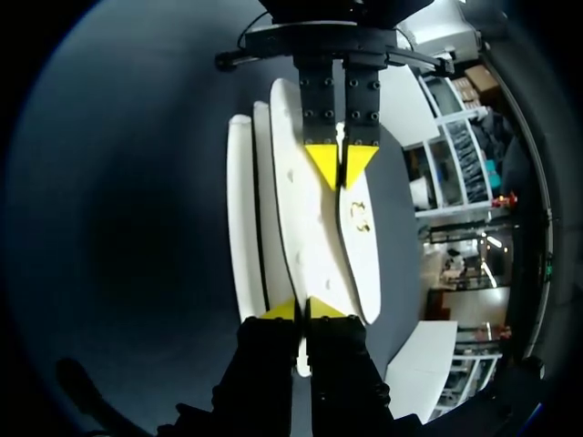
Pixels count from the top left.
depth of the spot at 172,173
10.8 centimeters

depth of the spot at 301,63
8.9 centimeters

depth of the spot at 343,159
13.8 centimeters

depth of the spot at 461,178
166.2 centimeters

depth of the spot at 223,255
13.0 centimeters

